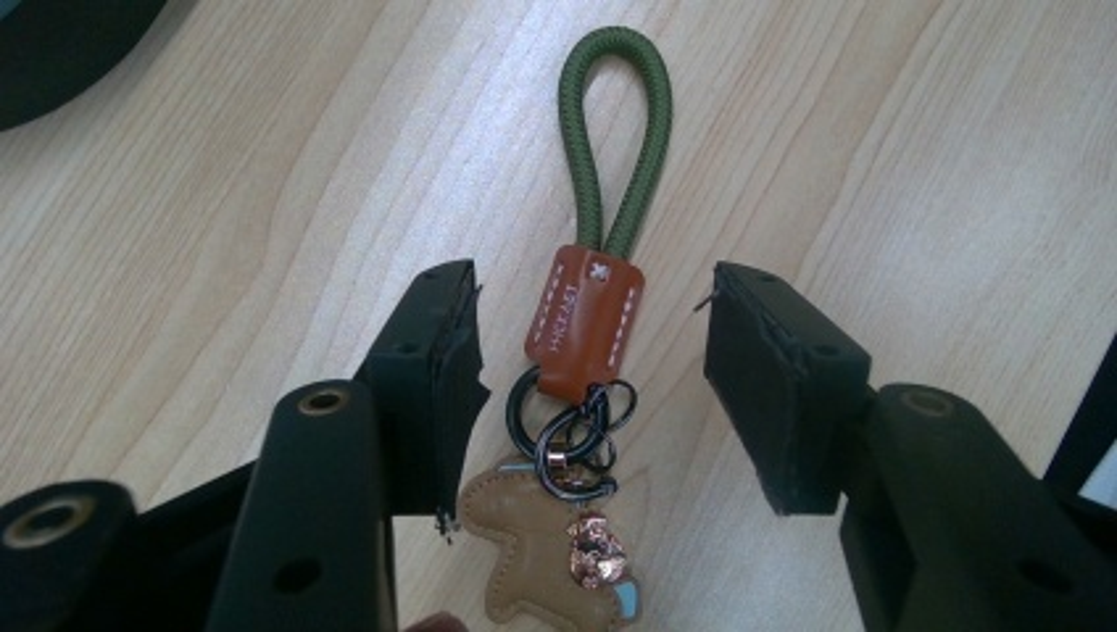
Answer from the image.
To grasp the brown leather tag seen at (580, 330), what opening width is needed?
Approximately 2.5 cm.
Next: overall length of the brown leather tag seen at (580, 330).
Approximately 3.8 cm.
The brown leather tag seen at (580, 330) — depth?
Approximately 15.0 cm.
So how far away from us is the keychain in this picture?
Approximately 15.2 cm.
